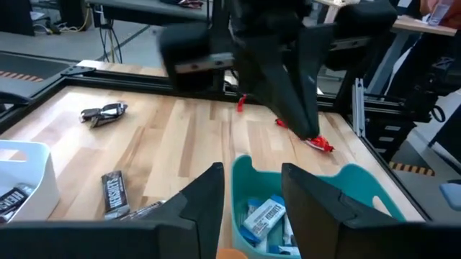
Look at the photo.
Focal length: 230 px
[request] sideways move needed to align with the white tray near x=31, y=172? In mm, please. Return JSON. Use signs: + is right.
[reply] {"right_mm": -274}
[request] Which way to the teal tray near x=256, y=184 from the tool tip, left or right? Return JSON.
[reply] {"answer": "right"}
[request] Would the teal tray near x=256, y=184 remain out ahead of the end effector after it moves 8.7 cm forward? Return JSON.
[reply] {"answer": true}
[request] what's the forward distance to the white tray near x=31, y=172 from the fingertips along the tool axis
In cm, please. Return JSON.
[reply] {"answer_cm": 16.8}
